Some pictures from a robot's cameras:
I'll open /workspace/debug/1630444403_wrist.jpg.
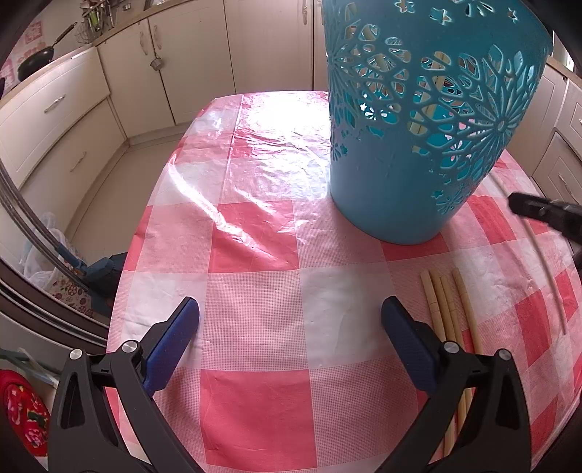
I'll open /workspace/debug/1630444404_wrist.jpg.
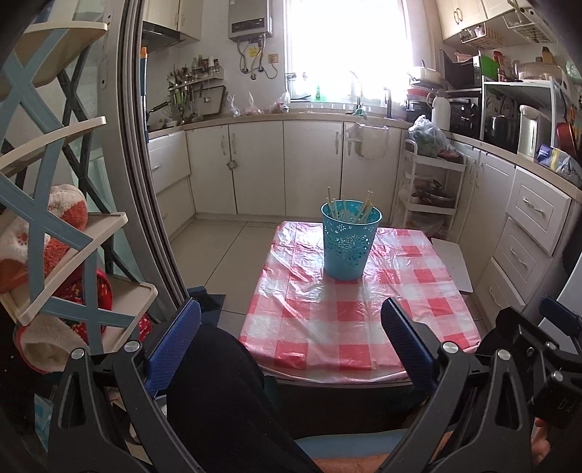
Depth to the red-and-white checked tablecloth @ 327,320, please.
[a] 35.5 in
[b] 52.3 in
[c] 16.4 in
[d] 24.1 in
c
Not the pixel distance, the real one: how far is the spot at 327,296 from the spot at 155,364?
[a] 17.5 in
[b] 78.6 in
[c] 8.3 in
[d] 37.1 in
a
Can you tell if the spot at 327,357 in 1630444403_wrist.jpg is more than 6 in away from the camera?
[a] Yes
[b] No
b
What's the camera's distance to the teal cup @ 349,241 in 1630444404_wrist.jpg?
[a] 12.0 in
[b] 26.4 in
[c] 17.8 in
c
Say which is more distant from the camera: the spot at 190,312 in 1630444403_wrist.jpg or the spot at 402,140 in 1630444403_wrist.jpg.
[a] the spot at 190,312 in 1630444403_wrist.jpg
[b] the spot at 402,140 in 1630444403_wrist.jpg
a
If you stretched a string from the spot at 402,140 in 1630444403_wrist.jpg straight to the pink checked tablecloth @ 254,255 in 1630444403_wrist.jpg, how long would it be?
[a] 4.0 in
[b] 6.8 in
a
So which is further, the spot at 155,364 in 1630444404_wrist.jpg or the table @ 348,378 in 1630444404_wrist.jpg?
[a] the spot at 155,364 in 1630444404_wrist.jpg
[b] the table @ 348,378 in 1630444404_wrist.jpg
b
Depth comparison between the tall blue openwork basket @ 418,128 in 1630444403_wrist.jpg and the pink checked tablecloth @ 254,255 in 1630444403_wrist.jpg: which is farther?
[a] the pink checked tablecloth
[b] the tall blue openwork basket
a
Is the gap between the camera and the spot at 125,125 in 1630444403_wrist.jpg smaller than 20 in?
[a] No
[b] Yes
a
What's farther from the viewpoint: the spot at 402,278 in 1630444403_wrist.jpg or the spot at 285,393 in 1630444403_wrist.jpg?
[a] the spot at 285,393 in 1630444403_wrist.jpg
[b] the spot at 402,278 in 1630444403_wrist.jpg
b
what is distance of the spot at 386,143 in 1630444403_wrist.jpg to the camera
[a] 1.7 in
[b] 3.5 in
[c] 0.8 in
b
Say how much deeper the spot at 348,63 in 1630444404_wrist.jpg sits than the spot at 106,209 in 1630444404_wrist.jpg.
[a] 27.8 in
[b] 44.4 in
b
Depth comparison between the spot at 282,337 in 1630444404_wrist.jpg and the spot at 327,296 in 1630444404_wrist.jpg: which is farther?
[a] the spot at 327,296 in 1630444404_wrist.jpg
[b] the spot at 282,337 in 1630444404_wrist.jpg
a
